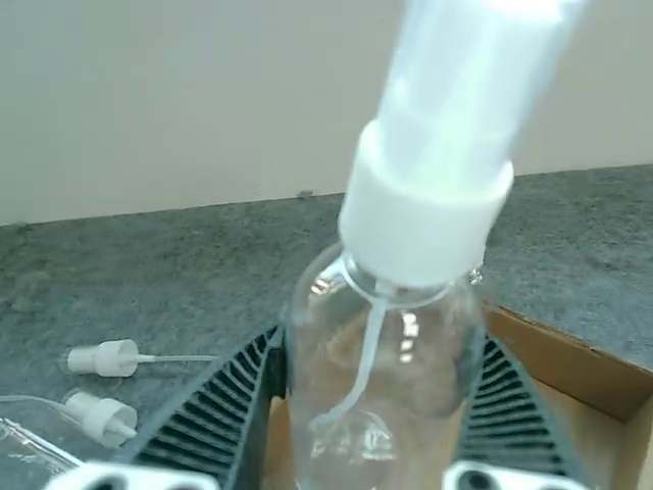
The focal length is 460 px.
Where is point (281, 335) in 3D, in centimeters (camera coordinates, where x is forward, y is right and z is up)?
(11.1, -1.4, -2.2)

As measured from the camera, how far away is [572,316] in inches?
11.99

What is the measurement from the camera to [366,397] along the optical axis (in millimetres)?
107

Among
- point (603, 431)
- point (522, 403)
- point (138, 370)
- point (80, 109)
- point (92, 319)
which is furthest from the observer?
point (80, 109)

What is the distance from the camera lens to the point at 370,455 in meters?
0.119

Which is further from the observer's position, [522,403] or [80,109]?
[80,109]

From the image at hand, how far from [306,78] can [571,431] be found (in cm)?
30.2

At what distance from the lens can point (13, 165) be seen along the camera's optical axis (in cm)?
39.8

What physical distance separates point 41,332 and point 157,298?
8.1 centimetres

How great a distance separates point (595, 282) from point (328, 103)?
24.4 cm

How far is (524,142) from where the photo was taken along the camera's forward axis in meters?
0.414

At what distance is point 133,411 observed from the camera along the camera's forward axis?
26.6 centimetres

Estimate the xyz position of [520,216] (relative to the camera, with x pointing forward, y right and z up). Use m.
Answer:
(0.387, 0.153, 0.024)

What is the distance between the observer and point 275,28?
0.343 meters

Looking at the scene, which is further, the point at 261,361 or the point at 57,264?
the point at 57,264

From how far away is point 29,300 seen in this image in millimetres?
354

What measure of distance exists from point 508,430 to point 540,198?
35.6cm
